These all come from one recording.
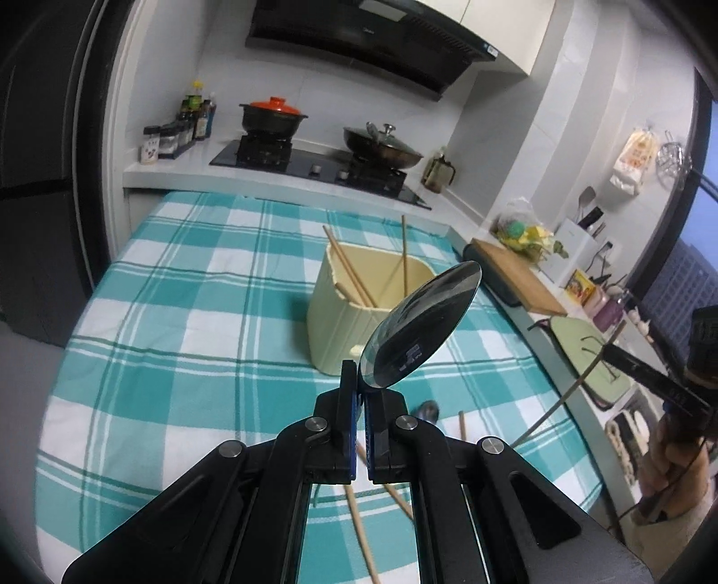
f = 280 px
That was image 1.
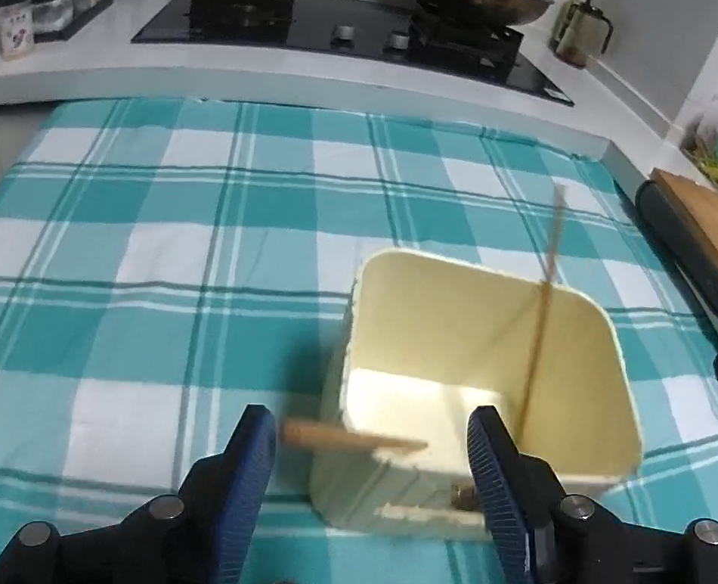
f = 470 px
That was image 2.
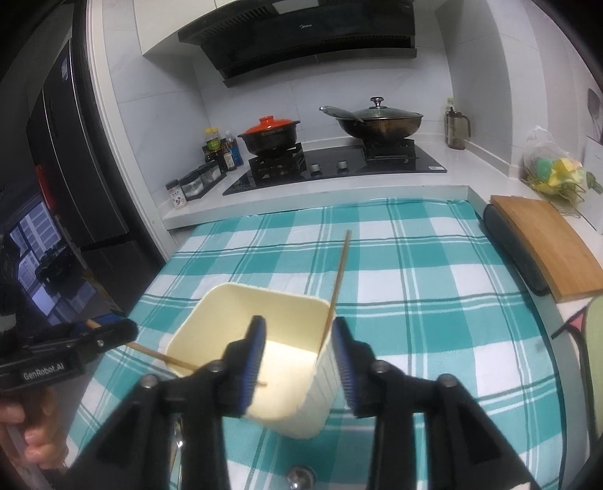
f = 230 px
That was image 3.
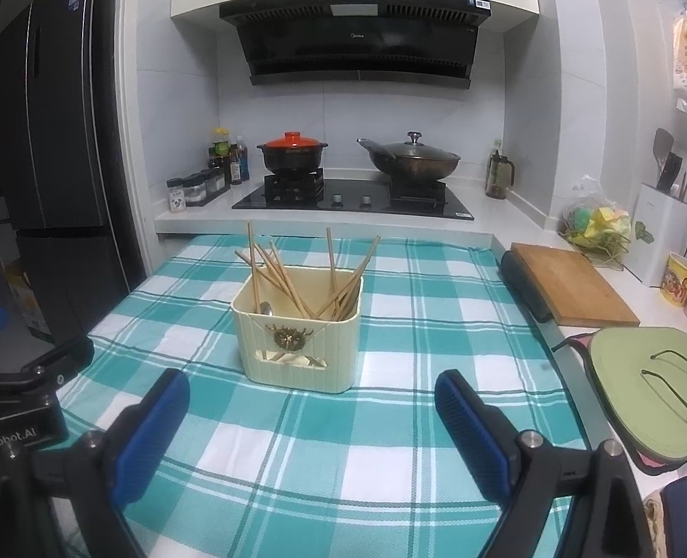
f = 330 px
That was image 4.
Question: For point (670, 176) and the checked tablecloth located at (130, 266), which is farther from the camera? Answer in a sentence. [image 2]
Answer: When point (670, 176) and the checked tablecloth located at (130, 266) are compared by camera distance, the farther is point (670, 176).

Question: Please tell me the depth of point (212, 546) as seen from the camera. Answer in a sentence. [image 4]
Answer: The scene depth at point (212, 546) is 8.6in.

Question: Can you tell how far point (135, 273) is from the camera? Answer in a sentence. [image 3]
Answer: The z-distance from the camera to point (135, 273) is 37.2in.

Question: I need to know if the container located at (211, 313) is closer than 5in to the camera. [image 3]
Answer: No.

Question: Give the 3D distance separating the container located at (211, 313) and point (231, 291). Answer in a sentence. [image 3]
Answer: In the real scene, the container located at (211, 313) and point (231, 291) are separated by 1.5in, point to point.

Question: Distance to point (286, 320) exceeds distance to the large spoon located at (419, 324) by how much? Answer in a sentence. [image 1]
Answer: Measured from the camera, point (286, 320) sits behind the large spoon located at (419, 324) by 12.1in.

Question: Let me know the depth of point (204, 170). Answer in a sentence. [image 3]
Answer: The camera is separated from point (204, 170) by 34.1in.

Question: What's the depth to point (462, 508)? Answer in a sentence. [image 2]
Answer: The estimated depth of point (462, 508) from the camera is 8.5in.

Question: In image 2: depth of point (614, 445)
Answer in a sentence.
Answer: The camera sees point (614, 445) at a depth of 8.7in.

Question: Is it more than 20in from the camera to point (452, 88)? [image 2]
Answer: Yes.

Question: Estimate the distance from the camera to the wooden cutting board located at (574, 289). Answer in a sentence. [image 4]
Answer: The wooden cutting board located at (574, 289) appears at a camera distance of 20.4in.

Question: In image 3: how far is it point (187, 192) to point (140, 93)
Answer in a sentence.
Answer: The direct distance between point (187, 192) and point (140, 93) works out to 19.1in.

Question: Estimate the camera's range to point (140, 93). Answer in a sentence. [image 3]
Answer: Along the camera's viewing axis, point (140, 93) is 22.1in out.

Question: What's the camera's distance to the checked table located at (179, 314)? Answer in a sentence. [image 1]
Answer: The camera's distance to the checked table located at (179, 314) comes out to 13.0in.

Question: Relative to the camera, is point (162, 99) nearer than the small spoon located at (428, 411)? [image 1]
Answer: No.

